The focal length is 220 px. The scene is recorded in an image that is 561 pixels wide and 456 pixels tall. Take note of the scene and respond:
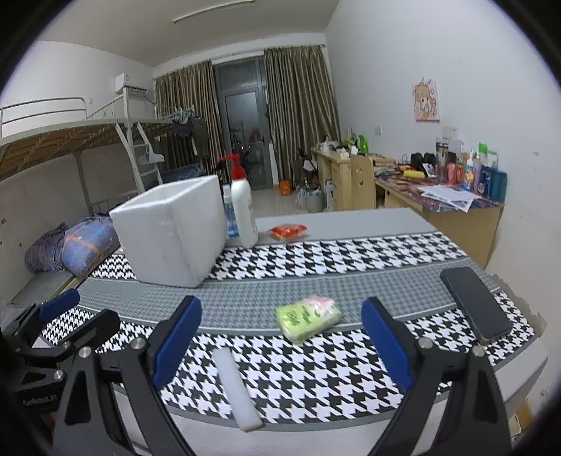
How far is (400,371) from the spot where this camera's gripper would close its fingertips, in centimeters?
8.2

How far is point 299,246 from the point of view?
0.454 meters

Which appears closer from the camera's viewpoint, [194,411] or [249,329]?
[194,411]

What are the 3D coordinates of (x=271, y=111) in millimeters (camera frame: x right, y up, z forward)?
(-166, 2233, 3310)

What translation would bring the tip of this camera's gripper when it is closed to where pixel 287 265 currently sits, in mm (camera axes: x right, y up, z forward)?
(11, -12, 263)

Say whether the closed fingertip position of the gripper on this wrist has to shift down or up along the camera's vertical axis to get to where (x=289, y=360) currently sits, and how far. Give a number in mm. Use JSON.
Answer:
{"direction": "down", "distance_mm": 102}

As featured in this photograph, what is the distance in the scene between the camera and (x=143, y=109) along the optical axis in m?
2.807

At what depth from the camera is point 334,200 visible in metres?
2.186

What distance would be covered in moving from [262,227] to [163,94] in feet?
14.348

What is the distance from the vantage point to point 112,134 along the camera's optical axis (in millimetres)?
1631

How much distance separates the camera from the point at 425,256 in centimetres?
35.7

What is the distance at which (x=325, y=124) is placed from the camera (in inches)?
132.70

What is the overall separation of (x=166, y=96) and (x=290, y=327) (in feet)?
15.172

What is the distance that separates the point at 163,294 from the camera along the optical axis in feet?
1.119

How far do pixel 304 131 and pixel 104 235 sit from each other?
341.4 cm

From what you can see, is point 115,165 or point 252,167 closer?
point 115,165

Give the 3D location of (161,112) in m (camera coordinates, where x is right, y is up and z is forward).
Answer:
(-2.250, 2.386, 3.082)

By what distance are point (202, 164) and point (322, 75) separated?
8.993 ft

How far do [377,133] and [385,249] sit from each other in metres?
2.125

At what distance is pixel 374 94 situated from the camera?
175.1 cm

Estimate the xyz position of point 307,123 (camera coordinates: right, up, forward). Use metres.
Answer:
(0.466, 2.038, 3.404)

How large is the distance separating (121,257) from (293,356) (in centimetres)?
55.8

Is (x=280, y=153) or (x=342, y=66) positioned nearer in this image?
(x=342, y=66)

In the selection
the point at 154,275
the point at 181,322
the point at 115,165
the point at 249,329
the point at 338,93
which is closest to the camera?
the point at 181,322

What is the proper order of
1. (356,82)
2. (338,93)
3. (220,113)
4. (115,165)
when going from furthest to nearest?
(220,113) → (338,93) → (115,165) → (356,82)

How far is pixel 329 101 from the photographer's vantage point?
3180 millimetres

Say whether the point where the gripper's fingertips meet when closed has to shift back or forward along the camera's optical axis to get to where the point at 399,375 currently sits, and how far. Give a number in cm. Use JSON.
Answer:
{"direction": "back", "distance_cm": 6.6}
